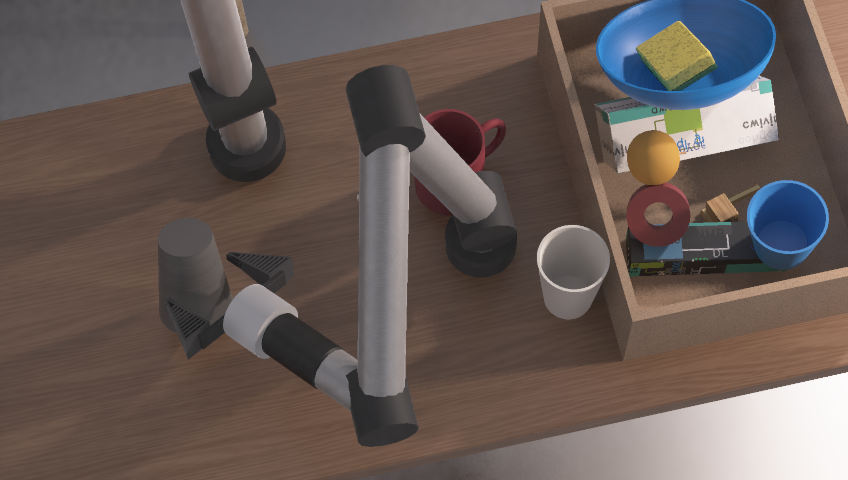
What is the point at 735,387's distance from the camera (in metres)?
1.910

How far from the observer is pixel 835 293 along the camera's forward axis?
1.874 metres

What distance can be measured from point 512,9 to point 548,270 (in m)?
1.058

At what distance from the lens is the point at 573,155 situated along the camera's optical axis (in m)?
1.972

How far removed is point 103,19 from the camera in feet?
9.551

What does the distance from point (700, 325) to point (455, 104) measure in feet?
1.342

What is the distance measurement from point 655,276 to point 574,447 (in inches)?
26.95

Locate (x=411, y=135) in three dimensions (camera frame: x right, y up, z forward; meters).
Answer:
(-0.012, 0.098, 1.623)

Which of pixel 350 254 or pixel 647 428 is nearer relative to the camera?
pixel 350 254

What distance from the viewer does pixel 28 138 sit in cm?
205.5

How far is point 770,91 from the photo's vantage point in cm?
195.1

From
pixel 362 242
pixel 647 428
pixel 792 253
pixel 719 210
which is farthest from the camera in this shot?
pixel 647 428

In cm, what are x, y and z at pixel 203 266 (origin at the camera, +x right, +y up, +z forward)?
(-23.4, -2.8, 184.0)

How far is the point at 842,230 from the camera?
1.981 meters

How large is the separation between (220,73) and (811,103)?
2.265ft

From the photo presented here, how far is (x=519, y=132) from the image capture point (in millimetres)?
2044

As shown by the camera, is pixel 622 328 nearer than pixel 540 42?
Yes
